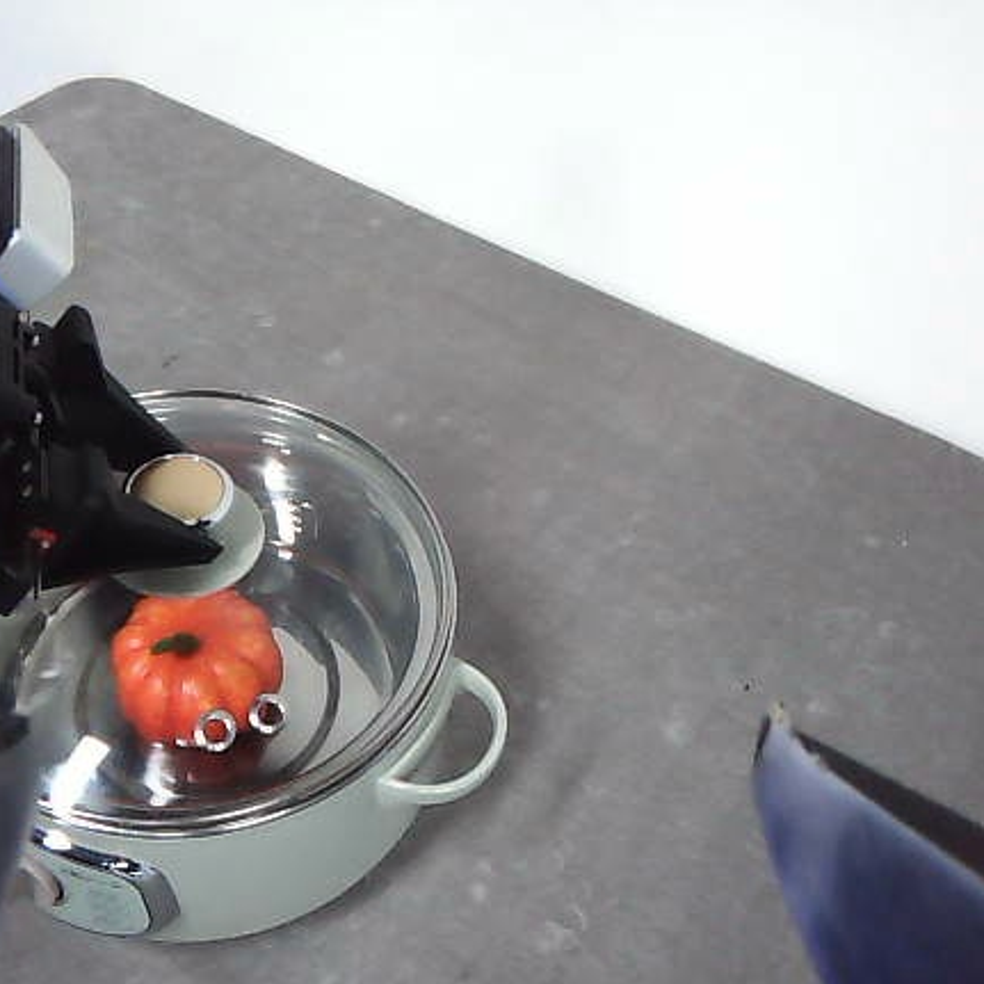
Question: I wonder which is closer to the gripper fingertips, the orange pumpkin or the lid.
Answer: orange pumpkin

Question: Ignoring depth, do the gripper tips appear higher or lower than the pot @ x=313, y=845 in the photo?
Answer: higher

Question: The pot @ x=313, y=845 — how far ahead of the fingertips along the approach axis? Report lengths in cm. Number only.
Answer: 24.1

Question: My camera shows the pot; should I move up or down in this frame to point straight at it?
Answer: down

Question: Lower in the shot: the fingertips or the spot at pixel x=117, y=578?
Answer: the fingertips

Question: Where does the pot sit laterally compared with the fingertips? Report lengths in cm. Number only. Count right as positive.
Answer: -3.5

